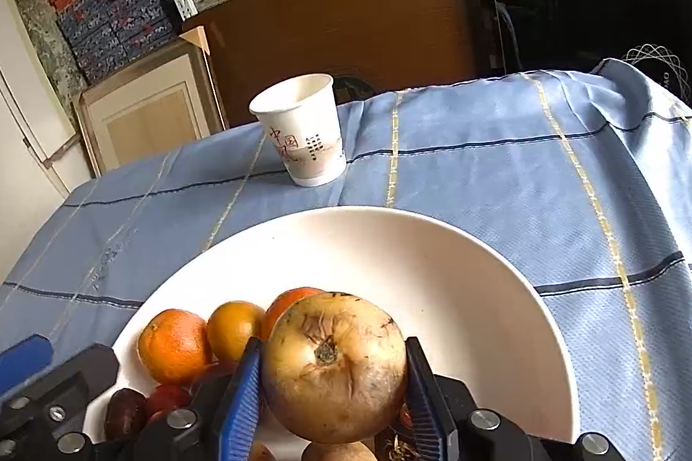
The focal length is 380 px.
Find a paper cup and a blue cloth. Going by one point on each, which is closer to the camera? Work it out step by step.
Paper cup: pixel (300, 130), depth ≈ 29.9 cm
Blue cloth: pixel (612, 200), depth ≈ 22.7 cm
Compare the depths: 22.7 < 29.9
Closer: blue cloth
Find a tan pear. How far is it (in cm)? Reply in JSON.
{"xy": [334, 366], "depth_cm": 10.0}
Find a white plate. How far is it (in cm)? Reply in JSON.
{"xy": [488, 299], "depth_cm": 18.1}
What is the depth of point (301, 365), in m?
0.101
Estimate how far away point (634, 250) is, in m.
0.192
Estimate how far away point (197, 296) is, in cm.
24.4
